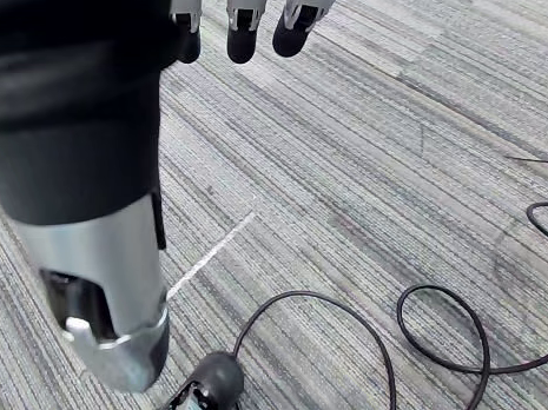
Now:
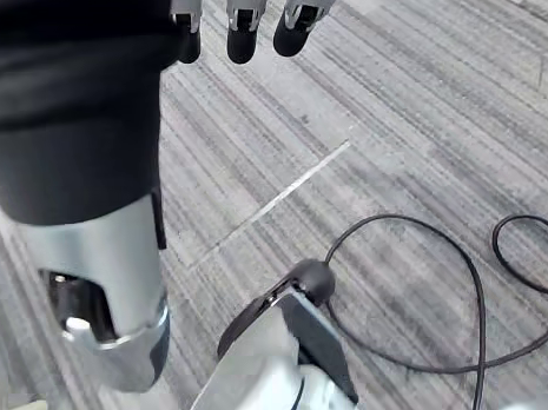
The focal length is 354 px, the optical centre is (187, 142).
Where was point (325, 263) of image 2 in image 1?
[233, 355]
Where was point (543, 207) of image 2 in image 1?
[441, 274]
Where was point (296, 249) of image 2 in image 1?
[202, 339]
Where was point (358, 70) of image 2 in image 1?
[259, 140]
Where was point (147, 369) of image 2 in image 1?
on the gripper
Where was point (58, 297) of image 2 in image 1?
on the gripper
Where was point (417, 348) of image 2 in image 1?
out of view
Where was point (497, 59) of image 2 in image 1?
[382, 127]
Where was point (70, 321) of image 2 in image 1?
on the gripper
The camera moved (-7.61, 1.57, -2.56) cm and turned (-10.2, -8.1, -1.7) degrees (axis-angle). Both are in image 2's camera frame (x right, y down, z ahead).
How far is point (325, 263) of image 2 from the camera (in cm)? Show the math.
Match in image 1: (233, 355)
Lens distortion: small
With the camera's turn undone = (233, 355) rotated by (10.2, 8.1, 1.7) degrees = (274, 283)
Parallax in x = 274 − 325 = -51 px
Pixels from centre = 274 − 187 = 87 px
Depth = (focal length × move right − pixels from centre × move ahead) / parallax = (354 × (-7.61) − 87 × (-2.56)) / (-51) = (-2693.94 − (-222.72)) / (-51) = -2471.22 / (-51) = 48.5 cm
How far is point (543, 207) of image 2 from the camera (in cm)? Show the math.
Match in image 1: (441, 274)
Lens distortion: too large to triangulate
Estimated depth ≈ 43.5 cm
